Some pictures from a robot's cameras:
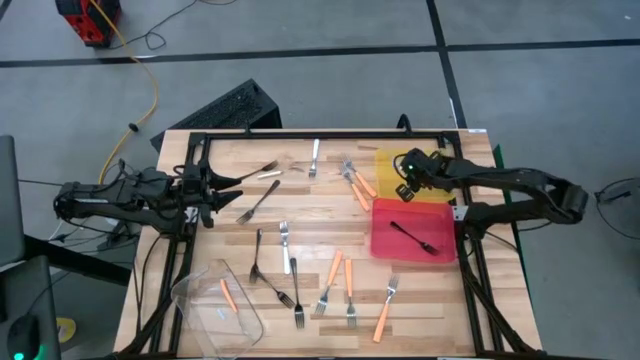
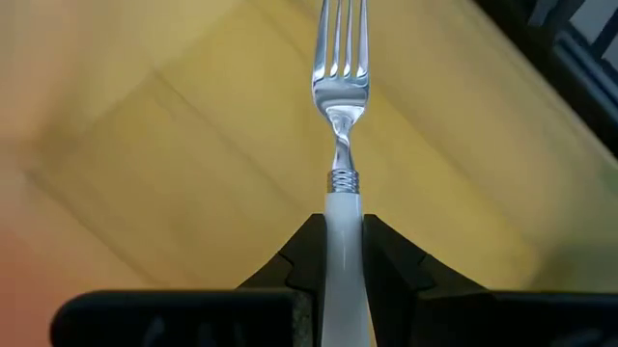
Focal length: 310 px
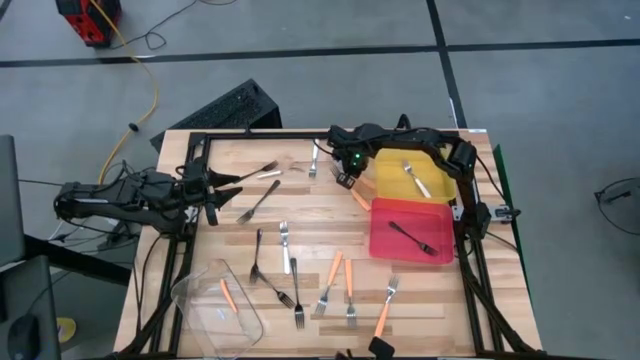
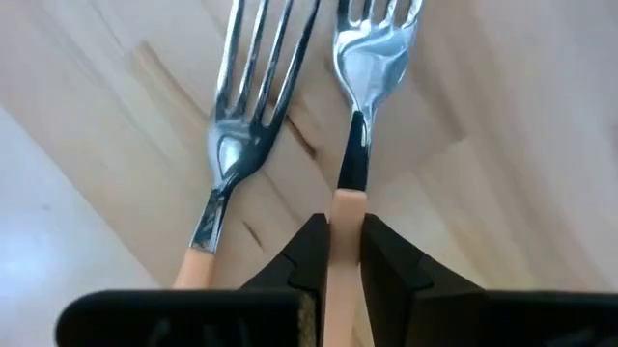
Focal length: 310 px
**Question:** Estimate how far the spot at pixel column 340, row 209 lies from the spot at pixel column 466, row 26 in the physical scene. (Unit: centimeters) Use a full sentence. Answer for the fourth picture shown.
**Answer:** Going straight from the spot at pixel column 466, row 26 to the spot at pixel column 340, row 209 covers 7.4 cm.

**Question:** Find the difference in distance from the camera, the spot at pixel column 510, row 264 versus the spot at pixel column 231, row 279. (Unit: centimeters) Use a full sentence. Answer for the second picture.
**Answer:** Along the depth axis, the spot at pixel column 510, row 264 lies beyond the spot at pixel column 231, row 279 by 3.5 cm.

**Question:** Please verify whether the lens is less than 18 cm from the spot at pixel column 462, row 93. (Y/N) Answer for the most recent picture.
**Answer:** Y

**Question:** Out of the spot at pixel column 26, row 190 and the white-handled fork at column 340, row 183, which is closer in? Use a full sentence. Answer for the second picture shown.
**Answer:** Of the two, the spot at pixel column 26, row 190 and the white-handled fork at column 340, row 183, the one nearest the camera is the white-handled fork at column 340, row 183.

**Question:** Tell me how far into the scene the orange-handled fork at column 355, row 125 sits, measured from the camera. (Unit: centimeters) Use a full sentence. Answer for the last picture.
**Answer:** Seen from the camera, the orange-handled fork at column 355, row 125 lies at a depth of 10.4 cm.

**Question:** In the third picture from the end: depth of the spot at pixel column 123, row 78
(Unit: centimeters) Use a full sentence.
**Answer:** As far as I can tell, the spot at pixel column 123, row 78 is 14.6 cm from the camera.

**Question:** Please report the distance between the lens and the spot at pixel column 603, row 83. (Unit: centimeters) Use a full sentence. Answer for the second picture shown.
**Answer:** The spot at pixel column 603, row 83 is at a depth of 19.3 cm.

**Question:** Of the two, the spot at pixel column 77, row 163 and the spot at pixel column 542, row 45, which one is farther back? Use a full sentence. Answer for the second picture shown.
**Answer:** As for the spot at pixel column 77, row 163 and the spot at pixel column 542, row 45, the farther away is the spot at pixel column 542, row 45.

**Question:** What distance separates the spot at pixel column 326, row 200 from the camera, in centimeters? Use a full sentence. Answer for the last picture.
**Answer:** The depth of the spot at pixel column 326, row 200 is 11.7 cm.

